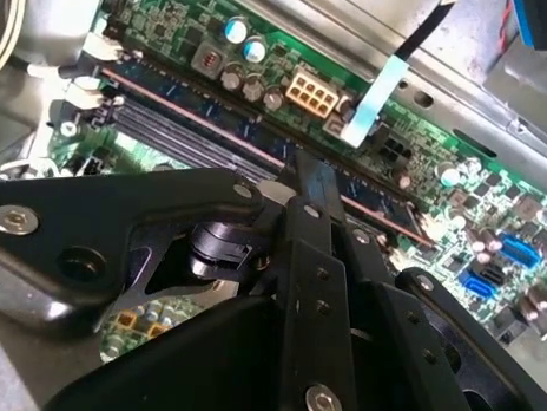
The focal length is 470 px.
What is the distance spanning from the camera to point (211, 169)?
116mm

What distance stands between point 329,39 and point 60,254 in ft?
0.482

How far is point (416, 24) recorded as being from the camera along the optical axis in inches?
7.30

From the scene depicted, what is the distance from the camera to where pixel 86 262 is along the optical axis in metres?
0.073

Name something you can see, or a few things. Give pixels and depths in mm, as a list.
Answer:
- ram [178, 108]: 161 mm

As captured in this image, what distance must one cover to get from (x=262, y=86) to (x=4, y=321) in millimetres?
132

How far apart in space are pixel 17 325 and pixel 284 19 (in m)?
0.150

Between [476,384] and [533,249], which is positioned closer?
[476,384]

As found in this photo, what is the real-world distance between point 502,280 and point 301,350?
18.6 cm

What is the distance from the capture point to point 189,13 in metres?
0.174

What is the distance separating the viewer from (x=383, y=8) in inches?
7.21

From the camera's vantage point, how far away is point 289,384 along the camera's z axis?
6.4 centimetres

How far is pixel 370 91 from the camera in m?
0.170

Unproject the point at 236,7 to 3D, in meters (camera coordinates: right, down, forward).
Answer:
(-0.014, -0.073, 0.172)

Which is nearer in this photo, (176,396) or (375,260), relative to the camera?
(176,396)

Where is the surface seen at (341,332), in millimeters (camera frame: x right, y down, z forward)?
(12, 21, 79)

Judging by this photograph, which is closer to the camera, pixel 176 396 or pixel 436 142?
pixel 176 396

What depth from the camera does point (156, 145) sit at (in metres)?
0.196
